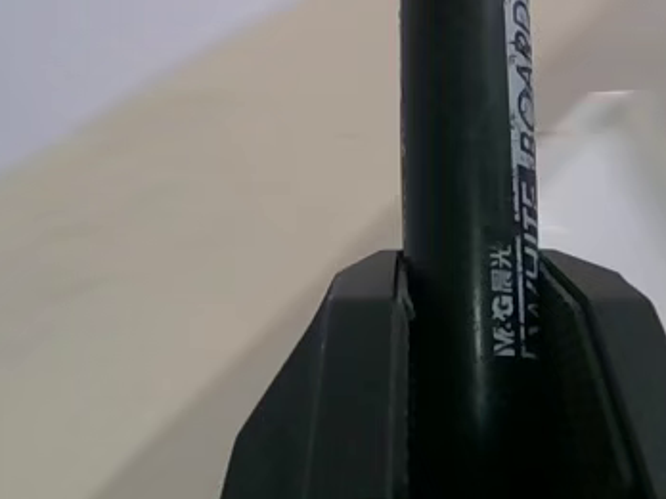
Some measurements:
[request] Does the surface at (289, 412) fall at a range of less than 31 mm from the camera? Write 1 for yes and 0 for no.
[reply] 0
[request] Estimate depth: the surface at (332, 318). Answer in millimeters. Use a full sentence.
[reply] The photo places the surface at (332, 318) at a depth of 75 mm.
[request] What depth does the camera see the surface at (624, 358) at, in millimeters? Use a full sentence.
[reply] The distance from the camera to the surface at (624, 358) is 66 mm.
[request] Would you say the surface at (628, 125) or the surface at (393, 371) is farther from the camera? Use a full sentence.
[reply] Seen from the camera, of the surface at (628, 125) and the surface at (393, 371) the further one is the surface at (628, 125).
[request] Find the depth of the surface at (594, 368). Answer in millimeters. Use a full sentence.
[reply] Along the camera's viewing axis, the surface at (594, 368) is 66 mm out.
